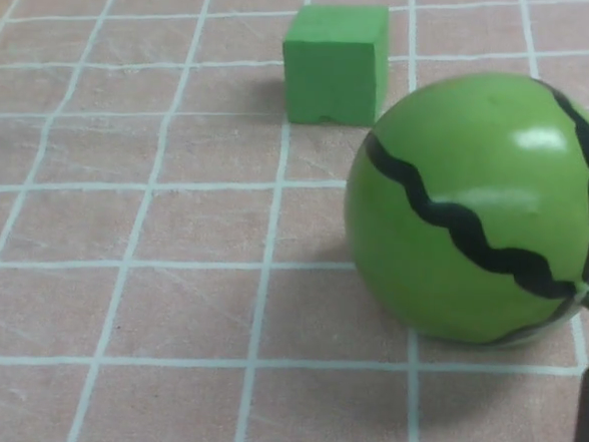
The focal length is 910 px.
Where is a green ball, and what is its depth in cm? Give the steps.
Pixel: (486, 183)
Edges: (486, 73), (486, 345)
Size in the image = 345 - 73 = 272 px
Actual size ≈ 7.4 cm
Depth = focal length * actual size / size in the image = 910 * 7.4 / 272 = 24.8 cm
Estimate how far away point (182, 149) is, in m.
0.36
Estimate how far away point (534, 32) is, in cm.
39.3
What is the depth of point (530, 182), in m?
0.23
